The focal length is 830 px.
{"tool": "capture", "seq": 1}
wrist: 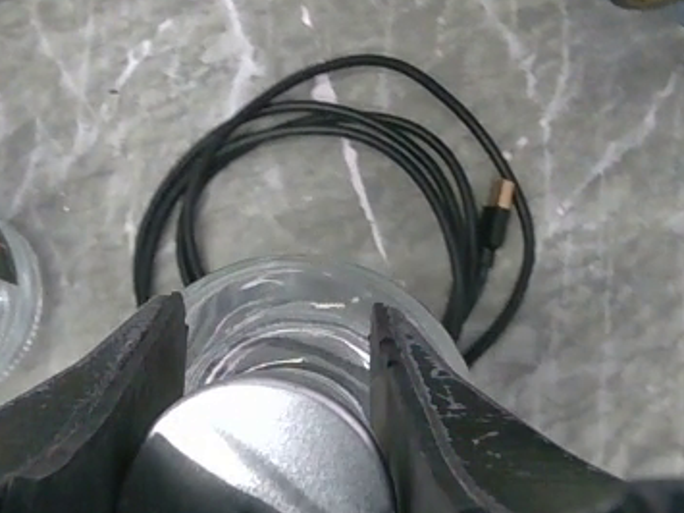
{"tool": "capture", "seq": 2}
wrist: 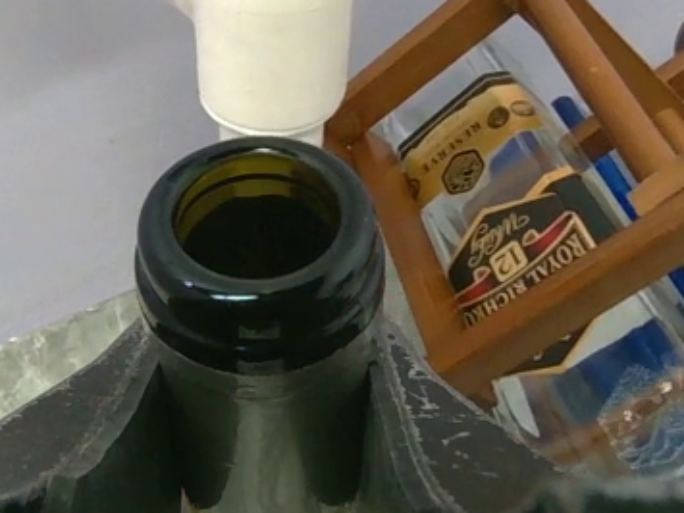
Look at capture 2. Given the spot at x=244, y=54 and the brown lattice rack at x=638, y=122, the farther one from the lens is the brown lattice rack at x=638, y=122.
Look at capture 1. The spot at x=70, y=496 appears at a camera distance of 78 mm.
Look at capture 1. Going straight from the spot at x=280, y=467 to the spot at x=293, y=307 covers 89 mm.
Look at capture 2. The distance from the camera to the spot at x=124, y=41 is 376 mm.
